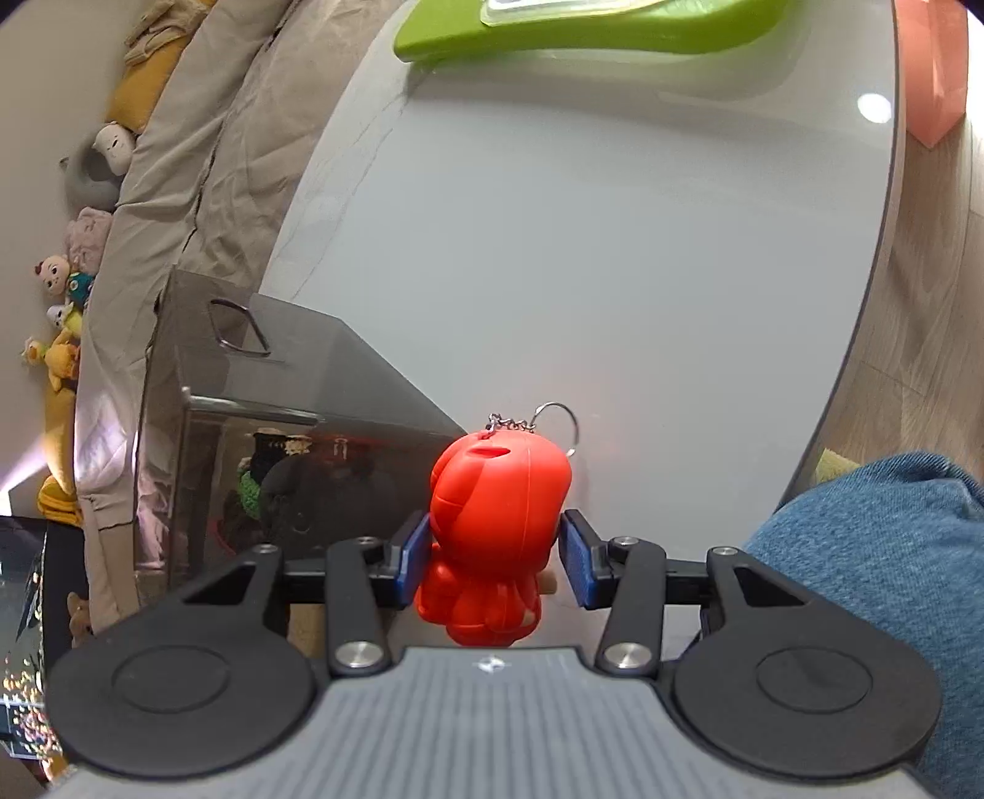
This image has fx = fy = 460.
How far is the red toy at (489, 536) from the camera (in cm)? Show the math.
True size ≈ 3.7 cm
Edge pixels: (430, 523), (550, 550)
Size in the image = √((550 - 430)² + (550 - 523)²) = 123 px
Distance from the camera = focal length · true size / size in the image = 460 · 3.7 / 123 = 13.8 cm
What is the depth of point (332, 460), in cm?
17.9
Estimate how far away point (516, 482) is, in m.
0.130
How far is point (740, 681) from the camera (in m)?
0.047
